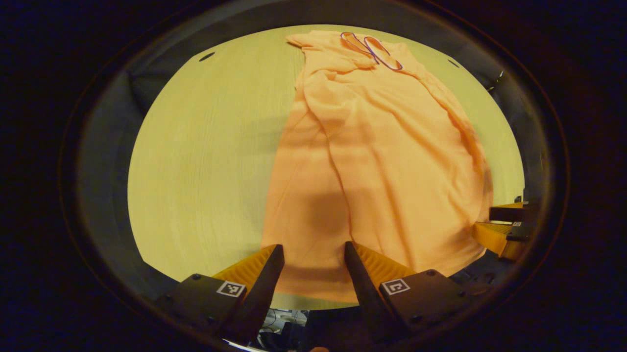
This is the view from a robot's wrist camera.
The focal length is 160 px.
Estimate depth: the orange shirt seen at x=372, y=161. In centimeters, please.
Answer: 15.0cm
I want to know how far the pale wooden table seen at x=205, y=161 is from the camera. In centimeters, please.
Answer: 16.0cm
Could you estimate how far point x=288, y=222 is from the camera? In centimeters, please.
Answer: 14.5cm
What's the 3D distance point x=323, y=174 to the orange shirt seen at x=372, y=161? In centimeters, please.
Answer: 5.3cm
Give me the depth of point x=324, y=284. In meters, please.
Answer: 0.131m
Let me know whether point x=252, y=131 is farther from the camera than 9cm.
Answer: Yes
